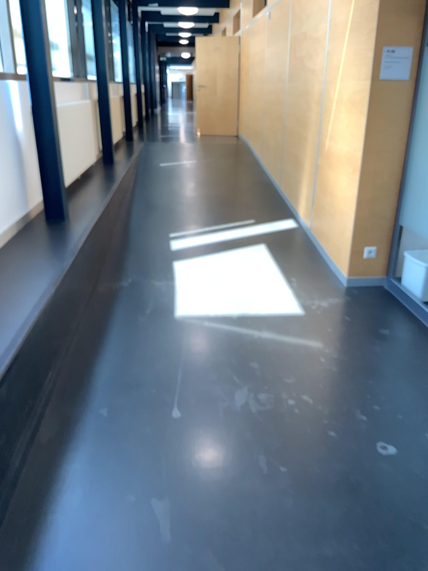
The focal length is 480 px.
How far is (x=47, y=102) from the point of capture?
361 centimetres

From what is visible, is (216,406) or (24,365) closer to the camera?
(24,365)

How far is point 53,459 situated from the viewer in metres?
2.09

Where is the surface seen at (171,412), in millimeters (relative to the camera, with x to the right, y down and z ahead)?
(-207, 665, 2400)

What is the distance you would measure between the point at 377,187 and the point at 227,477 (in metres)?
2.53

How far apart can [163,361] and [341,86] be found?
2801 millimetres

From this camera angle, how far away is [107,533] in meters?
1.74

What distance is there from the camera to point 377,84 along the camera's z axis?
338 cm

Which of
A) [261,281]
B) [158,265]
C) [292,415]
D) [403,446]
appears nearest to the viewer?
[403,446]

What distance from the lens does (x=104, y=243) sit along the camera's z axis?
14.3 feet

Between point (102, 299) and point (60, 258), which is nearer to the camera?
point (60, 258)

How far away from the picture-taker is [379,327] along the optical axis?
10.7 feet

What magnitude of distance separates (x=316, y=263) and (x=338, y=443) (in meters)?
2.41

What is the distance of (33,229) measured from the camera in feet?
12.0

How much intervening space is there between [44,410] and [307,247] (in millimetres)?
3114

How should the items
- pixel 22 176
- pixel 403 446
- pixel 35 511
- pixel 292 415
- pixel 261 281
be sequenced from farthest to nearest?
pixel 261 281 > pixel 22 176 > pixel 292 415 > pixel 403 446 > pixel 35 511

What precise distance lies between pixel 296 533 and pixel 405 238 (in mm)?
2618

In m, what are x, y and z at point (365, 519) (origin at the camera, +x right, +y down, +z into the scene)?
(0.57, 0.90, 1.81)

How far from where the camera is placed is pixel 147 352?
293 centimetres

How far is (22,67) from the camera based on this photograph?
11.7 feet

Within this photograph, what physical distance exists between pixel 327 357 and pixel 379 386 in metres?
0.37

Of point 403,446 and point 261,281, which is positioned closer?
point 403,446

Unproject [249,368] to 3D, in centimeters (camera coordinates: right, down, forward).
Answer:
(21, 51, 279)
